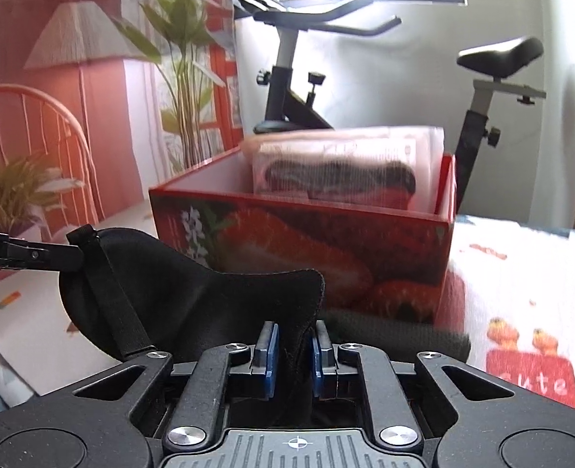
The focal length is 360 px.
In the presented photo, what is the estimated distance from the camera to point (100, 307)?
170 millimetres

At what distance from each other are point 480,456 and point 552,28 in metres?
1.16

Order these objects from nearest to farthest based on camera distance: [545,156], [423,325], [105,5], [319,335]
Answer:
[319,335] < [423,325] < [105,5] < [545,156]

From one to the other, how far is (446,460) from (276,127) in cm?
108.5

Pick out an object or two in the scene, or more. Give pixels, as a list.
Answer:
- black eye mask [214, 299]

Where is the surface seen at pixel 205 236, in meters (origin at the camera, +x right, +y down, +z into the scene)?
(-0.082, 0.002, 0.353)

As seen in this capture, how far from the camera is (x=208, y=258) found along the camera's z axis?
36.4cm

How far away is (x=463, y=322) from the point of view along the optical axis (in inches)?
12.67

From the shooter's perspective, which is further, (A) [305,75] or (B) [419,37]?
(A) [305,75]

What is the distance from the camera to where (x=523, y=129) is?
97.4 cm

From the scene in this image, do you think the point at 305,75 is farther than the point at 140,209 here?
Yes

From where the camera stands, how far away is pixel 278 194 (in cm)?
48.7

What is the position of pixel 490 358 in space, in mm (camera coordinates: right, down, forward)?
(181, 110, 271)

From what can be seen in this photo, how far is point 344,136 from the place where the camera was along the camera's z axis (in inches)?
17.55

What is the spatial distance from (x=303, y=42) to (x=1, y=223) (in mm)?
1151

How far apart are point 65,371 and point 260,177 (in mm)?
350

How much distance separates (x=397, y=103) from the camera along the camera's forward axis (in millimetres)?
1150

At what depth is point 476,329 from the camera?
12.12 inches
